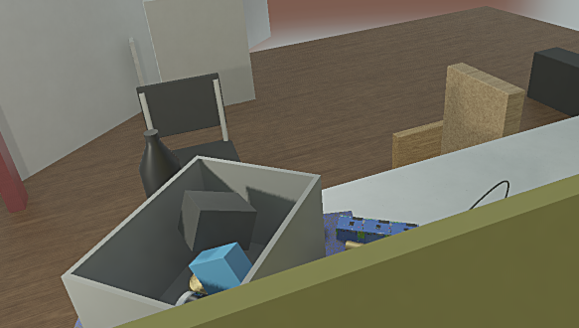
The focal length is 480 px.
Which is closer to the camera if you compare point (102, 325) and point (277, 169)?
Point (102, 325)
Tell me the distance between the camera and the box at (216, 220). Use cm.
About 90.7 centimeters
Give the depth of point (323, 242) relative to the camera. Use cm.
About 105.0 centimeters
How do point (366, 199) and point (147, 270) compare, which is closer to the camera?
Point (147, 270)
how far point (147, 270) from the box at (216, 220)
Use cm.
About 19.2 centimeters
